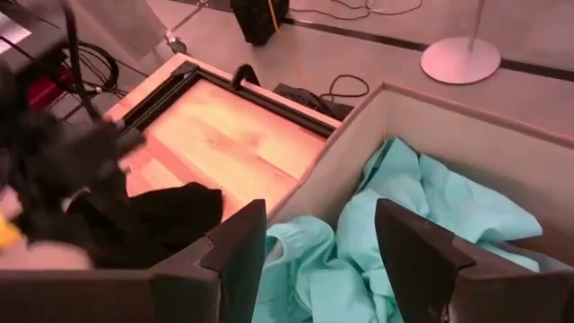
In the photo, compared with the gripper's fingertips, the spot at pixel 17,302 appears lower.
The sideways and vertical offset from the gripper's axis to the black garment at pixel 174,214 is 8.2 in left and 8.1 in down.
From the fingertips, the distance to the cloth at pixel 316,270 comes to 7.0 in.
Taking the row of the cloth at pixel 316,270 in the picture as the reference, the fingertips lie above it.
